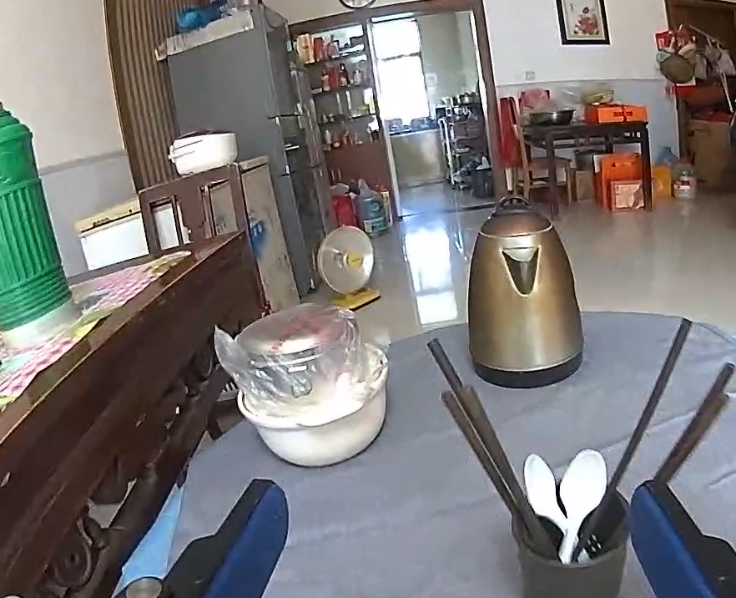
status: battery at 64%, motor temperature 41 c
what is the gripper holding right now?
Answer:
nothing, it's empty
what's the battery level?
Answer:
the battery is at 64%.
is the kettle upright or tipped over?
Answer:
standing upright
How far away does the spot at x=228, y=249 sit from the point where this was shot, in metres? Number only.
Answer:
0.915
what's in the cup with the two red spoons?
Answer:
the spoons are actually white, and there are dark chopsticks in the cup with them.
